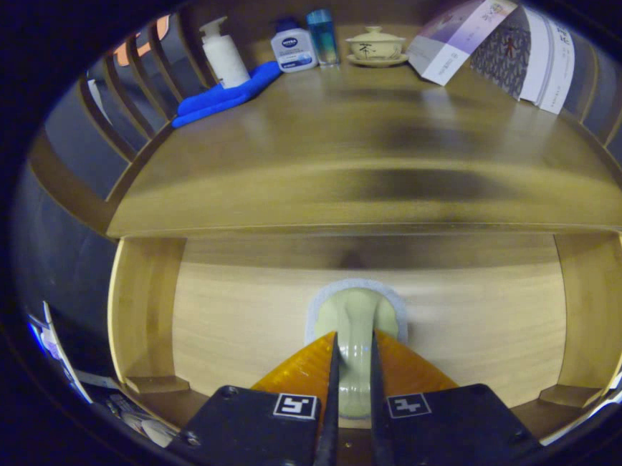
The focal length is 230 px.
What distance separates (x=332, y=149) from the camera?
0.143 meters

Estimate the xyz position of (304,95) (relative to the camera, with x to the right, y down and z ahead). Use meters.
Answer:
(-0.015, -0.169, 0.206)

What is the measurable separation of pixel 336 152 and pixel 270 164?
0.150ft

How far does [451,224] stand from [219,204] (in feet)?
0.460

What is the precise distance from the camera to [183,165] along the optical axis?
0.636 feet

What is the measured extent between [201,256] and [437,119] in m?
0.311

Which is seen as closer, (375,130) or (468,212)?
(468,212)

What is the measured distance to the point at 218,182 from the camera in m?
0.159

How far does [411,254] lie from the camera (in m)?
0.214

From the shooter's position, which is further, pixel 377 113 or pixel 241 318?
pixel 241 318

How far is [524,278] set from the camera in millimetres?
162

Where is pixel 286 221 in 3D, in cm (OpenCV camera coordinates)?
(-1.3, -0.7, 12.4)

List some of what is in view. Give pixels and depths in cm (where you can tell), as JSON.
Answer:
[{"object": "lidded cup", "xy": [375, 44]}, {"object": "drawer", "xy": [477, 317], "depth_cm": 16.4}, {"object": "blue cloth", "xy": [223, 95], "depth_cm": 23.3}, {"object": "bench", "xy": [370, 160], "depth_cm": 12.9}, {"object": "white pump bottle", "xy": [226, 54]}]

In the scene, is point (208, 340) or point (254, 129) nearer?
point (254, 129)

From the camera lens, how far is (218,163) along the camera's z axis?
173mm

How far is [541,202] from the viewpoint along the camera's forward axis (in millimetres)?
84

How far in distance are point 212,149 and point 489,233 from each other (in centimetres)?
22.9

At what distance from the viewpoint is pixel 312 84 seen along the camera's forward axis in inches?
8.86
